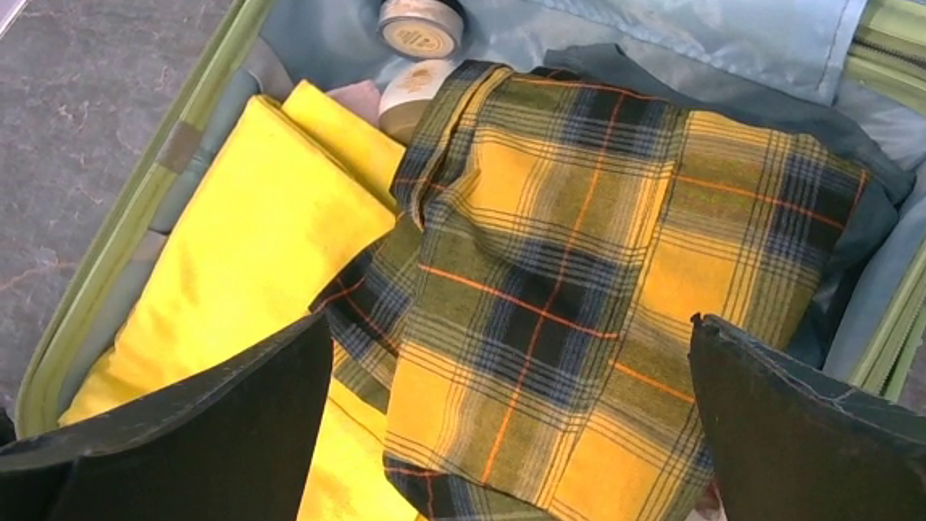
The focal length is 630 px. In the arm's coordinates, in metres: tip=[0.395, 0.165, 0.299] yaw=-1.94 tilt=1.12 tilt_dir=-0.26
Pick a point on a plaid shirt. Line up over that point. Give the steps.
Plaid shirt: at (563, 315)
Going straight down, the gripper lands at: (582, 356)
Error right in the image ≈ -0.009 m
Error up in the image ≈ 0.019 m
Image right, in the arm's axes = (cos(yaw), sin(yaw)) = (cos(-1.94), sin(-1.94)) = (-0.361, -0.933)
Image up, in the arm's axes = (-sin(yaw), cos(yaw)) = (0.933, -0.361)
Move = error right × image right + error up × image up = -0.009 × (-0.361, -0.933) + 0.019 × (0.933, -0.361) = (0.021, 0.002) m
New position = tip + move = (0.395, 0.165) + (0.021, 0.002) = (0.416, 0.167) m
Distance to move = √(0.021² + 0.002²) = 0.021 m
Lined up already (within 0.02 m)? 0.021 ≥ 0.02, so no
